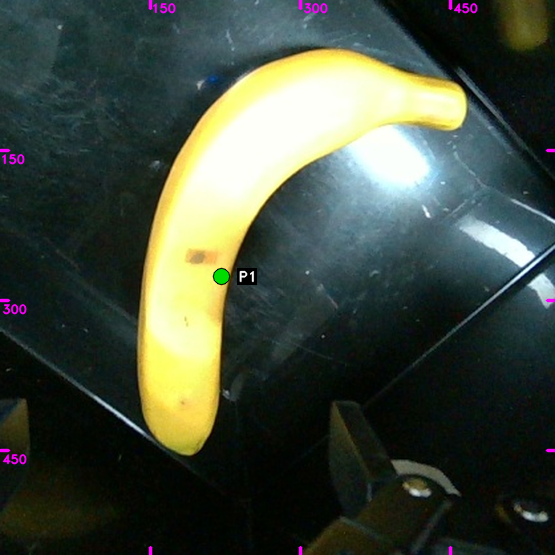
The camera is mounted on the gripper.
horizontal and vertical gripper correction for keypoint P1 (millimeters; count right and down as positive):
14, -47
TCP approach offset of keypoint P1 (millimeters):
31
